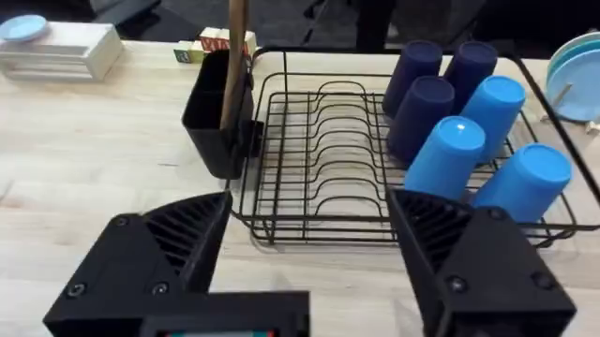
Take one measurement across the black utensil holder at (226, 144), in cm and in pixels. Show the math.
Real size ≈ 16.7 cm
Opposite edges: (206, 57), (236, 178)
Apparent size = √((236 − 206)² + (178 − 57)²) = 125 px
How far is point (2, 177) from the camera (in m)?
0.497
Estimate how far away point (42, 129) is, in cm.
55.6
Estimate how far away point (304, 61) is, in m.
0.666
